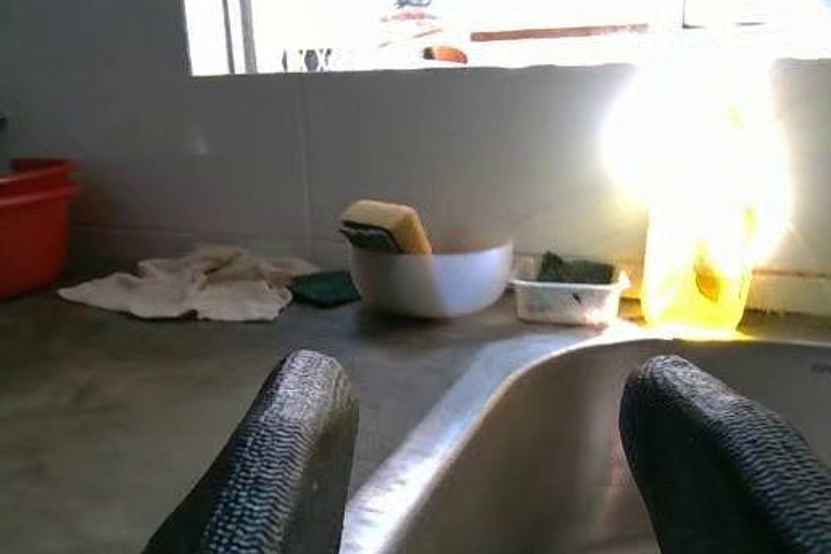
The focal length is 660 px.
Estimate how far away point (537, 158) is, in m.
0.562
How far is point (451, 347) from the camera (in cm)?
46.3
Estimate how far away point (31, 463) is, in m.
0.315
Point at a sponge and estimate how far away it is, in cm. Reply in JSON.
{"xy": [376, 226], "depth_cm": 48.5}
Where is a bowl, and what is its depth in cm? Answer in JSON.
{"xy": [454, 284], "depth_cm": 49.4}
